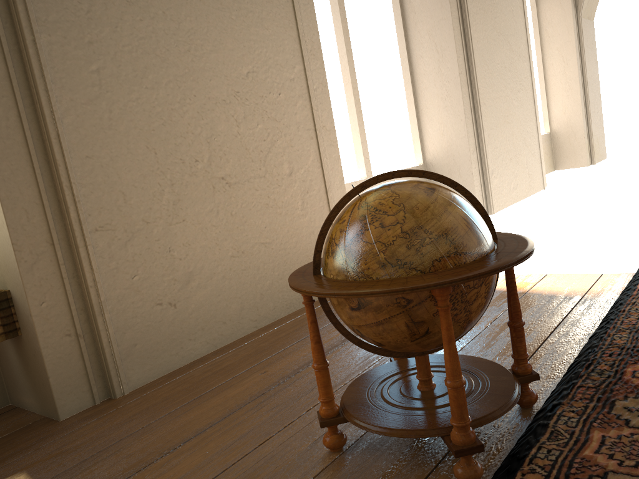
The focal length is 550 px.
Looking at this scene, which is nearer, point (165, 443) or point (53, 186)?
point (165, 443)

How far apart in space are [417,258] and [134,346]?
116 inches

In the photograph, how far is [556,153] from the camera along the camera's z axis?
16434 millimetres

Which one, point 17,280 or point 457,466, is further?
point 17,280

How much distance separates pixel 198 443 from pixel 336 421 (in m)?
0.98

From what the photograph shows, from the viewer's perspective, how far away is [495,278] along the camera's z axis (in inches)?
109

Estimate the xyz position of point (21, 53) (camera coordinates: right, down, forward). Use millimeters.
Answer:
(-2174, -1440, 4036)

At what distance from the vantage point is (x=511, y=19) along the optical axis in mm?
11439

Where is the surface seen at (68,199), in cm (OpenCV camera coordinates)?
(-189, -39, 418)

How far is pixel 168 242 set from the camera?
4.84 metres

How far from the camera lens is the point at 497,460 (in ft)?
8.77

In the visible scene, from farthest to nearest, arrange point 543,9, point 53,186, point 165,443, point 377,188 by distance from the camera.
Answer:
1. point 543,9
2. point 53,186
3. point 165,443
4. point 377,188

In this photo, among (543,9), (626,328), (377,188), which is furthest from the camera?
(543,9)

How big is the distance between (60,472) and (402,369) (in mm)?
2167

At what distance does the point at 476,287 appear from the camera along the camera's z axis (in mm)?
2597

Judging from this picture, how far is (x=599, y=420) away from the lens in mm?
2807

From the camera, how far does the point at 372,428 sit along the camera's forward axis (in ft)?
9.00

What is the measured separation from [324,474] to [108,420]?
76.8 inches

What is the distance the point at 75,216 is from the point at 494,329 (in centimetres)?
339

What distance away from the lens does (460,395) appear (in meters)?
2.45

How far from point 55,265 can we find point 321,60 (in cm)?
405

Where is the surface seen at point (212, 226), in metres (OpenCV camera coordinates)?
(-1.01, -0.23, 5.22)

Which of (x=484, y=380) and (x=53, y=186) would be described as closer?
(x=484, y=380)
